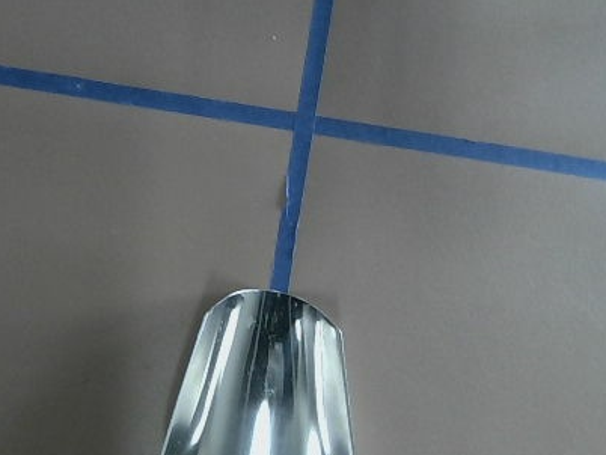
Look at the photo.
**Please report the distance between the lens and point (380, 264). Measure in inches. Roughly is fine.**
15

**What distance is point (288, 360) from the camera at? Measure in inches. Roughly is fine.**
14

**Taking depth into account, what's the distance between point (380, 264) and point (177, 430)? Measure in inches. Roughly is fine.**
5

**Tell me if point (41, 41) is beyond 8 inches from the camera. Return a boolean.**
True

